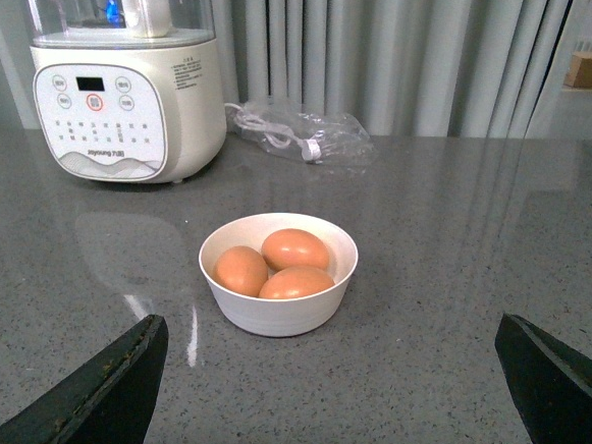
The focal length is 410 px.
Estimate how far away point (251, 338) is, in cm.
29.0
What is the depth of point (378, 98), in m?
0.686
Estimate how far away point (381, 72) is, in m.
0.663
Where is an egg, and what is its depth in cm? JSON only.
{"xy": [241, 268], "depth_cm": 29.2}
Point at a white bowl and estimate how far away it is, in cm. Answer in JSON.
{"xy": [257, 316], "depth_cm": 27.0}
